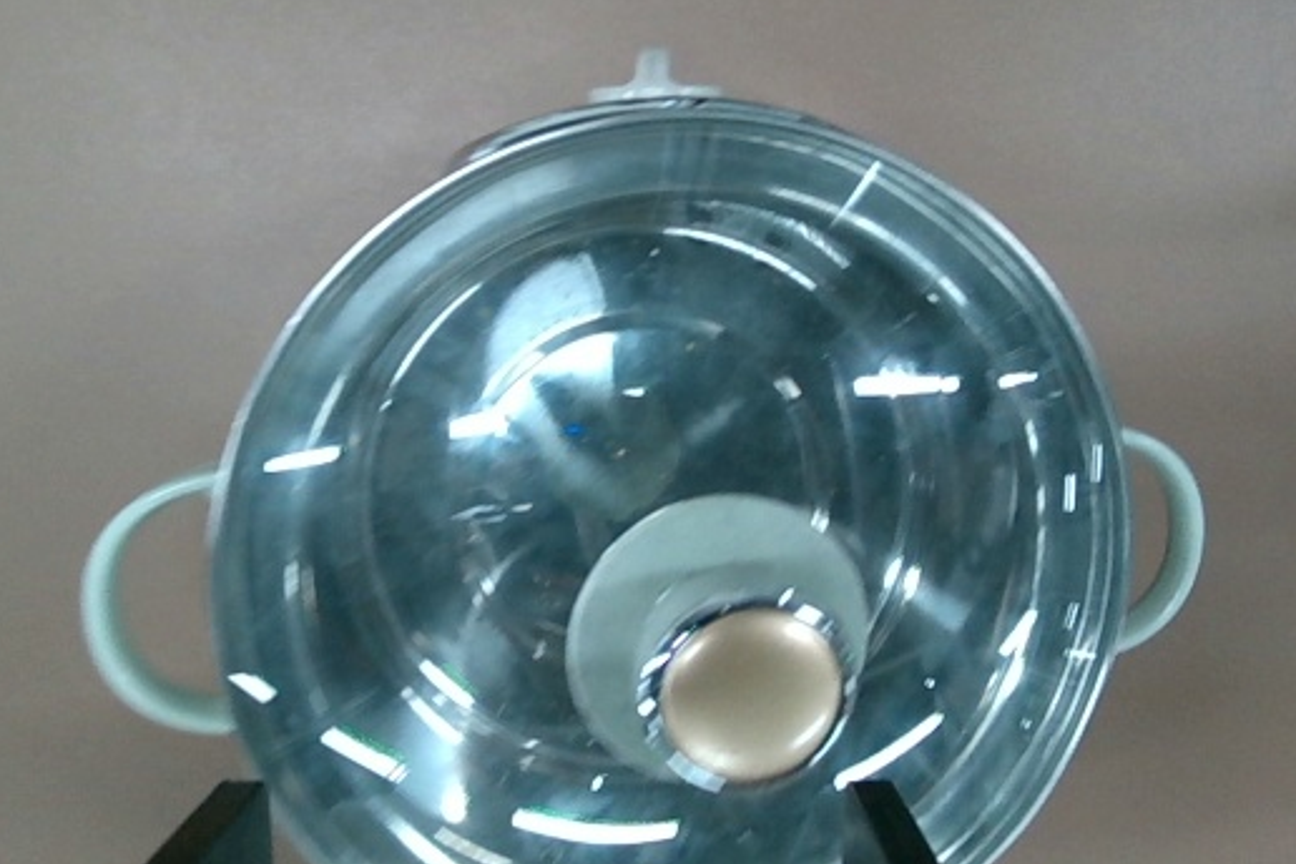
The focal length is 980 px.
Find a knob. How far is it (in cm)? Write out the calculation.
Location: (749, 694)
Edge pixels: (687, 756), (815, 628)
Size in the image = √((815 − 687)² + (756 − 628)²) = 181 px
True size ≈ 3.5 cm
Distance from the camera = focal length × true size ÷ size in the image = 980 × 3.5 ÷ 181 = 19.0 cm
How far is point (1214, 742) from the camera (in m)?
0.438
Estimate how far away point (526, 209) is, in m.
0.233
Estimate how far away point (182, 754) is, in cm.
37.8
